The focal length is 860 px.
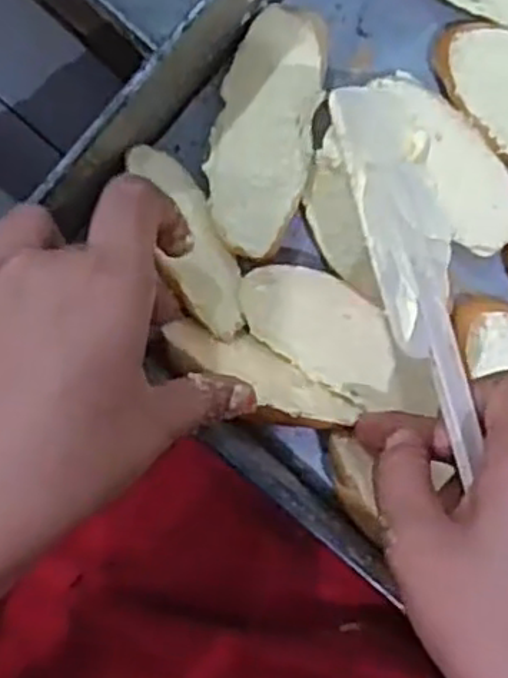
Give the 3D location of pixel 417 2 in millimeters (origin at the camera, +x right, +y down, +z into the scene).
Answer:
(71, -147, 375)

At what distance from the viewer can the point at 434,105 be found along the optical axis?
1.192 feet

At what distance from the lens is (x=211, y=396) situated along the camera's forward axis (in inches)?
12.07

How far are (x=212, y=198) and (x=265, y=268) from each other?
0.038m

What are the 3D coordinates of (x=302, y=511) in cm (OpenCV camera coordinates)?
(1.9, 6.6, 32.8)

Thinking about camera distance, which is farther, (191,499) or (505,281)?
(191,499)

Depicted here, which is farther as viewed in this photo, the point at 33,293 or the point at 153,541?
the point at 153,541

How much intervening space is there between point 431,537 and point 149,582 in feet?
0.602

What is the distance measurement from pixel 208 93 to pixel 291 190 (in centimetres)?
5.9

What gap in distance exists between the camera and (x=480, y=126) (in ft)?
1.193

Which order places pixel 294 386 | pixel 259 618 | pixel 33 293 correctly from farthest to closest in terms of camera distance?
pixel 259 618
pixel 294 386
pixel 33 293

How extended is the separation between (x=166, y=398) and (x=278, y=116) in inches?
5.43

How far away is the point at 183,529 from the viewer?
426 mm

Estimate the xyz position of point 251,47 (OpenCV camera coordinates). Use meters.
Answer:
(-0.001, -0.122, 0.362)

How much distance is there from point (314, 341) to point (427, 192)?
3.28 inches

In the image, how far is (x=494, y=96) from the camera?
0.363 meters

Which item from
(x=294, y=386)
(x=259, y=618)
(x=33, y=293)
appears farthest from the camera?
(x=259, y=618)

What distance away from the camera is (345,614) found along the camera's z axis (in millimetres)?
408

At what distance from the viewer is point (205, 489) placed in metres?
0.432

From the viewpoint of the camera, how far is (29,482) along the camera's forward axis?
233mm

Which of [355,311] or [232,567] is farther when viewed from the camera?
[232,567]

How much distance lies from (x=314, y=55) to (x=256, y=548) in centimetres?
22.8

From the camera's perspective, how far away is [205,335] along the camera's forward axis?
354 millimetres
